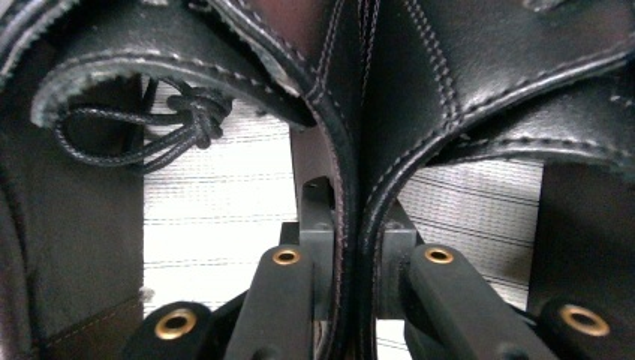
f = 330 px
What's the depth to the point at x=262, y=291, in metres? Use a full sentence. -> The point at x=262, y=291 lies at roughly 0.064 metres from the camera.
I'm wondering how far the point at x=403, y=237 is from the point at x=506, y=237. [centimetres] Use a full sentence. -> Measured in 3D, the distance from the point at x=506, y=237 to the point at x=403, y=237 is 20.1 centimetres.
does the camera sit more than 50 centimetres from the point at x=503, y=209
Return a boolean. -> False
